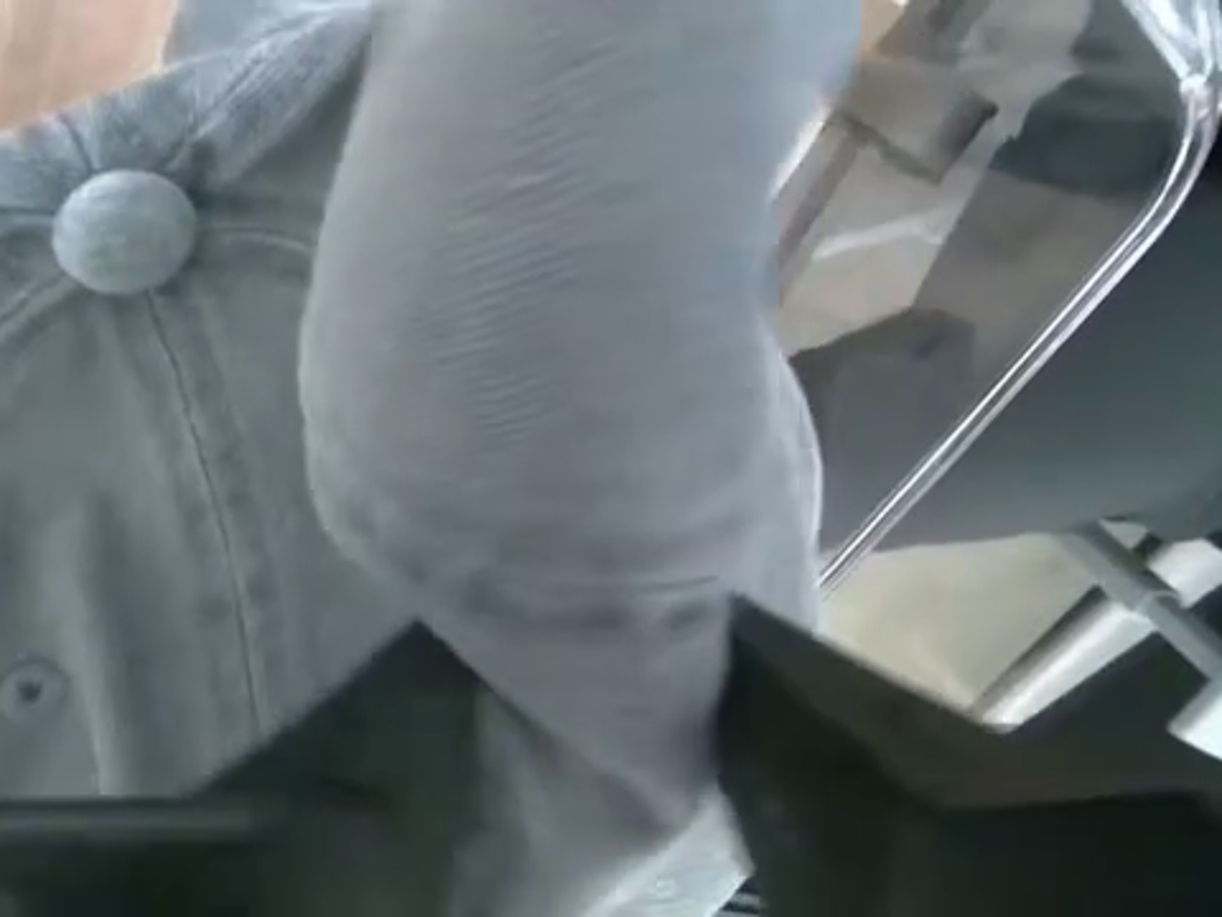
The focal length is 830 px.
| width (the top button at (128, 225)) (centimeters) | 1.8 |
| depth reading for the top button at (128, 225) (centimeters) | 11.2 |
